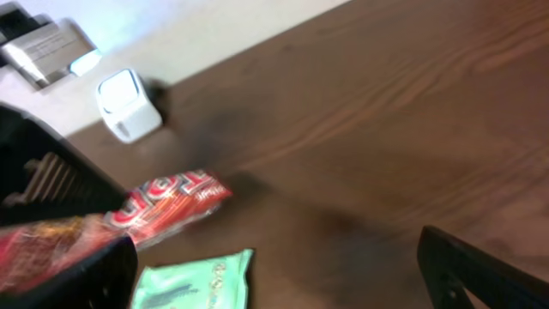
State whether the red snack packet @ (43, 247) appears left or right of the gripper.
I'd say left.
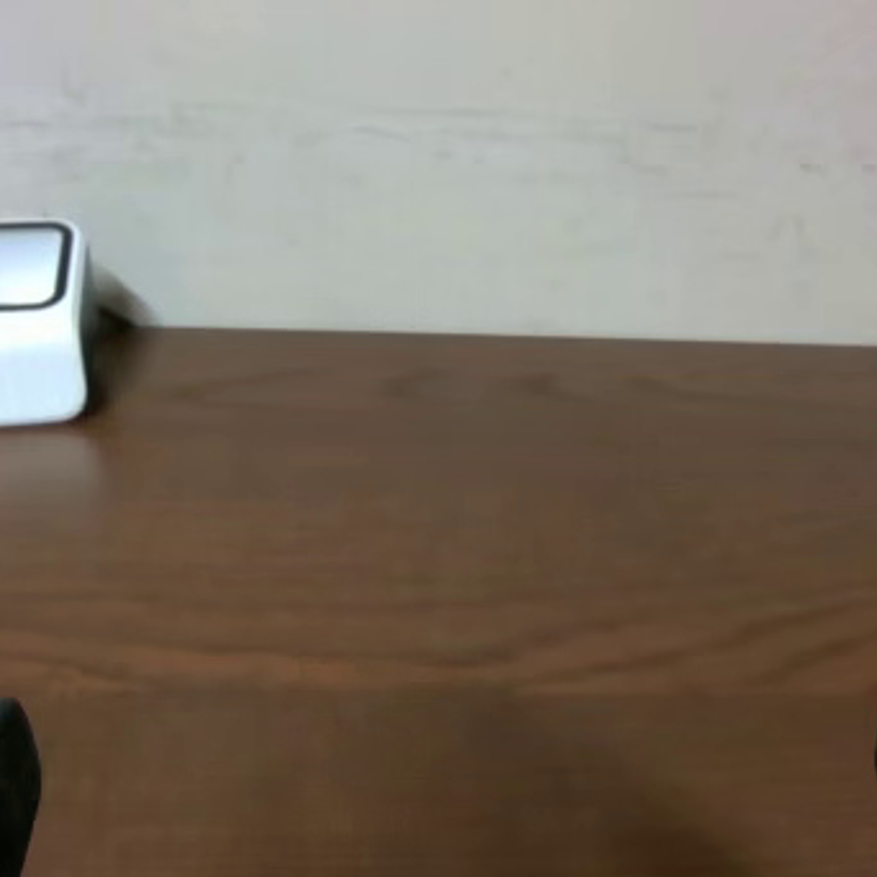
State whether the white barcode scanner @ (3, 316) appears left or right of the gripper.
I'd say left.
